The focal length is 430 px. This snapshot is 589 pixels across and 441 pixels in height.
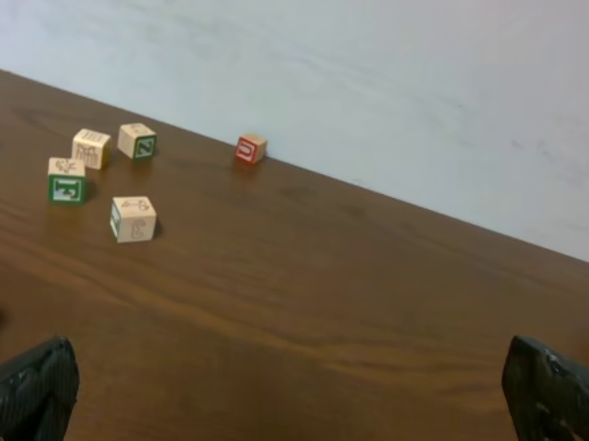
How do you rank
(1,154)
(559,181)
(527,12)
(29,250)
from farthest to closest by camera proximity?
(559,181) → (527,12) → (1,154) → (29,250)

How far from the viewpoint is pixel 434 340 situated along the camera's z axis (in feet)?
1.278

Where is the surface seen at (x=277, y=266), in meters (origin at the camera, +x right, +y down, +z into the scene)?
(-0.017, 0.043, 0.409)

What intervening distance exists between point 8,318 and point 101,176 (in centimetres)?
20.1

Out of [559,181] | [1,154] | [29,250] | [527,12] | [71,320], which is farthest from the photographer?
[559,181]

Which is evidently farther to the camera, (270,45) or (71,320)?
(270,45)

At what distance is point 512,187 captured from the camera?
2.017 feet

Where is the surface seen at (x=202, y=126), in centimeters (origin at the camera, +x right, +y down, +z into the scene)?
(-12.9, -13.2, 60.2)

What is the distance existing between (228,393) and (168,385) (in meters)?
0.038

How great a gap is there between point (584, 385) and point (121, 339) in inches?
10.80

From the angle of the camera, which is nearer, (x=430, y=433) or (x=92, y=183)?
(x=430, y=433)

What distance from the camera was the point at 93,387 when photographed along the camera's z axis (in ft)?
0.830

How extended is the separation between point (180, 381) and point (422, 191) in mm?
460

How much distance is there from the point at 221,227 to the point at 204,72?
0.812ft

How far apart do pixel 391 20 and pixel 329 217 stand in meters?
0.251

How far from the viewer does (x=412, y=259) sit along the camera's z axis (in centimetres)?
49.9

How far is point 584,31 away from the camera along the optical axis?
1.694 feet

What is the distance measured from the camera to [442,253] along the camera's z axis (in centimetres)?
53.6

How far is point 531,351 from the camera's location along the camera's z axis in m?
0.088

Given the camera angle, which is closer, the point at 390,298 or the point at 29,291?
the point at 29,291

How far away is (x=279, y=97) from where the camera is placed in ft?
1.890

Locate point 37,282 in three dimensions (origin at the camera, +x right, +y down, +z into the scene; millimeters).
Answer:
(-184, 44, 302)

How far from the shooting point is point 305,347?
33.4 cm
